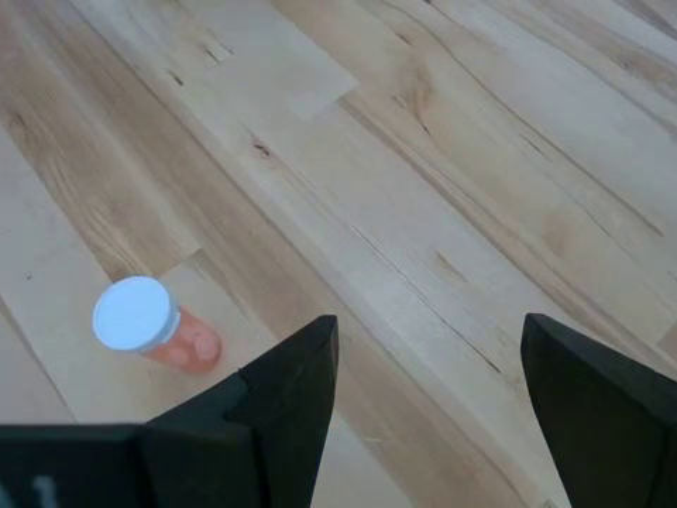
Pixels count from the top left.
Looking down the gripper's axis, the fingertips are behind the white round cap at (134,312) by 44 millimeters.
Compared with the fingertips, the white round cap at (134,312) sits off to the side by 97 millimeters left.
